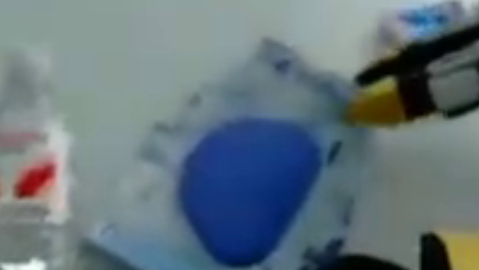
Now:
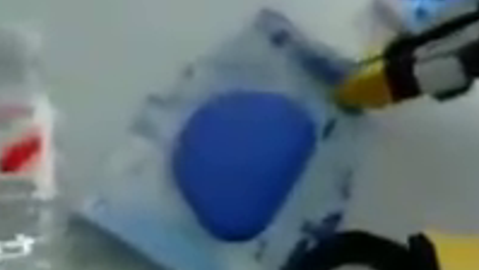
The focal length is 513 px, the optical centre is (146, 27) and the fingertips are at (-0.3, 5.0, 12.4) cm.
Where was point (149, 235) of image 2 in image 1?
[155, 261]
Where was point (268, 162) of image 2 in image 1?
[272, 188]
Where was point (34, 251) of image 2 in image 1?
out of view
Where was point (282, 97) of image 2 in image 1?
[287, 123]
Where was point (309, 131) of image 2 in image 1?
[314, 156]
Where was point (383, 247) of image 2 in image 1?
[385, 269]
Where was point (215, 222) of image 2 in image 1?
[219, 248]
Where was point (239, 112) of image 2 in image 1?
[245, 138]
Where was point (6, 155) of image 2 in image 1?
[21, 180]
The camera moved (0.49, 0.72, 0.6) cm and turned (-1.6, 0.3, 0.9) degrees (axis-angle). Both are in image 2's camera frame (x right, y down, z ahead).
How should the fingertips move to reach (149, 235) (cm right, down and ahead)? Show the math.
Match in image 1: (155, 261)
Lens distortion: too large to triangulate
Depth by eye ≈ 24.5 cm
Right of the camera ≈ 0.1 cm
Down from the camera ≈ 10.5 cm
Offset = (right, down, depth) − fingertips = (0.1, 10.5, 24.5) − (-0.3, 5.0, 12.4) = (0.4, 5.5, 12.1) cm
If I closed now, would that point be between the fingertips? no
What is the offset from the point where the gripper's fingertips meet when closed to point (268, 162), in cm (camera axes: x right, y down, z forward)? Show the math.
Match in image 1: (272, 188)
Lens distortion: too large to triangulate
Depth by eye ≈ 29.1 cm
Right of the camera ≈ 7.2 cm
Down from the camera ≈ 8.0 cm
Offset = (right, down, depth) − fingertips = (7.2, 8.0, 29.1) − (-0.3, 5.0, 12.4) = (7.5, 3.0, 16.7) cm
If I closed now, would that point be between the fingertips? no
